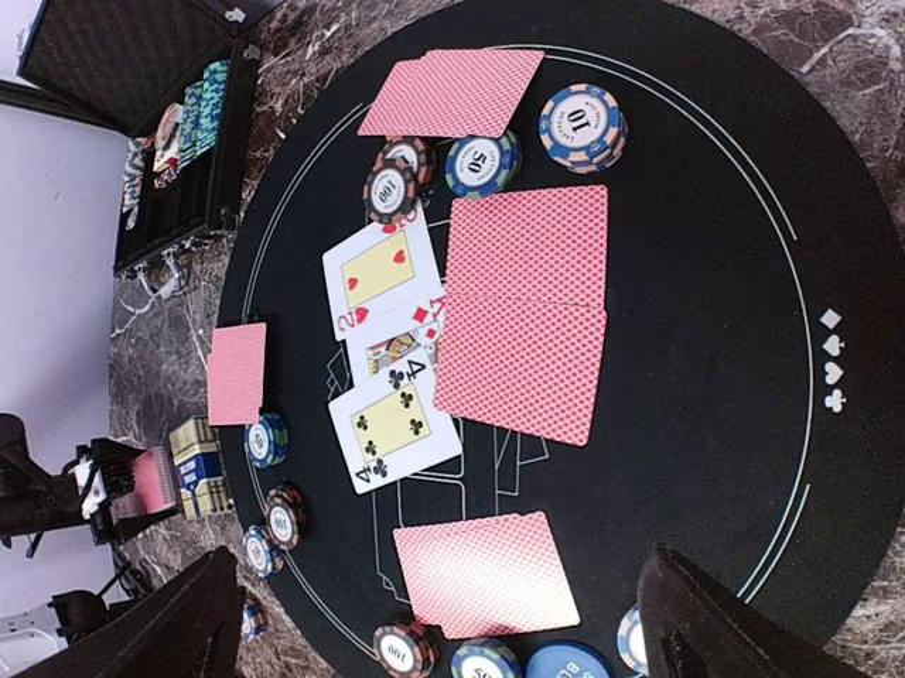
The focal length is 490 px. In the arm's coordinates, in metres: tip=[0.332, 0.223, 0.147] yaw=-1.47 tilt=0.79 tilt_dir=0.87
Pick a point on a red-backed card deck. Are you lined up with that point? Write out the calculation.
Red-backed card deck: pixel (485, 575)
Spot straight below the gripper: (614, 475)
Gap right in the image ≈ -0.068 m
Gap up in the image ≈ -0.062 m
Image right, in the arm's axes = (cos(yaw), sin(yaw)) = (cos(-1.47), sin(-1.47)) = (0.101, -0.995)
Image up, in the arm's axes = (-sin(yaw), cos(yaw)) = (0.995, 0.101)
Move = gap right * image right + gap up * image up = -0.068 * (0.101, -0.995) + (-0.062) * (0.995, 0.101) = (-0.069, 0.061) m
Goal = tip + move = (0.332, 0.223) + (-0.069, 0.061) = (0.263, 0.284) m
Length of the move = sqrt((-0.069)^2 + 0.061^2) = 0.092 m
Lined up (within 0.02 m)? 0.092 >= 0.02, so no
